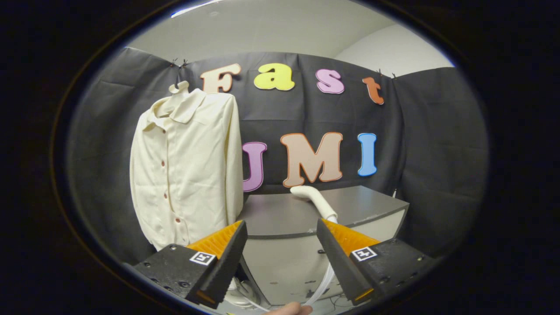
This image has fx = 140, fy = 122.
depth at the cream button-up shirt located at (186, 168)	29.3 centimeters.
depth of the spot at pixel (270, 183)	75.1 centimeters.
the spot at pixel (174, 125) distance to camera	29.0 centimeters.
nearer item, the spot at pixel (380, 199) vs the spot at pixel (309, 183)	The spot at pixel (380, 199).
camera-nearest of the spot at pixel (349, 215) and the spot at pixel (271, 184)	The spot at pixel (349, 215).
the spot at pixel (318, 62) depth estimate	73.7 centimeters.
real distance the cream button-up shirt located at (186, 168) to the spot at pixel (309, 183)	62.5 centimeters.
